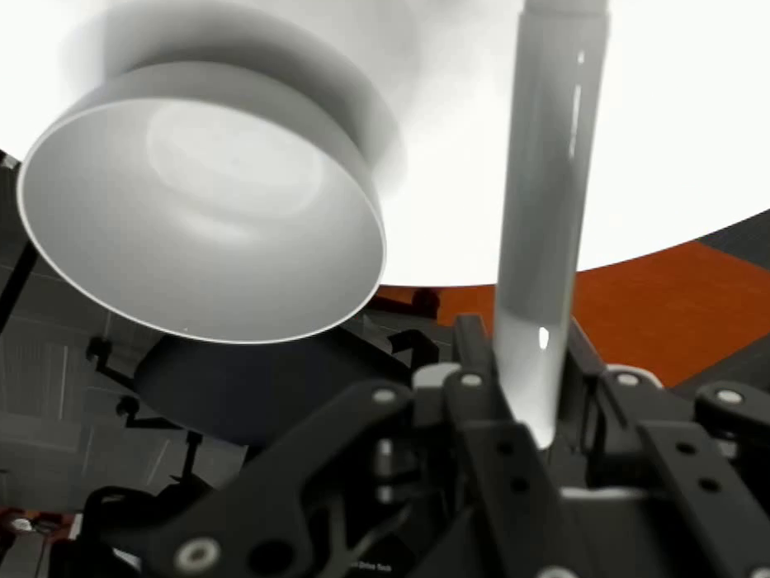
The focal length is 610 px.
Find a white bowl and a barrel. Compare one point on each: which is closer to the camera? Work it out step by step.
White bowl: pixel (200, 220), depth: about 36.8 cm
Barrel: pixel (550, 155), depth: about 13.0 cm
Depths: 13.0 < 36.8
Closer: barrel
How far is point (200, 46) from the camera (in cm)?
28.5
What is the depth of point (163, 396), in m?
1.24
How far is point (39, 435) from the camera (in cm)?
258.4
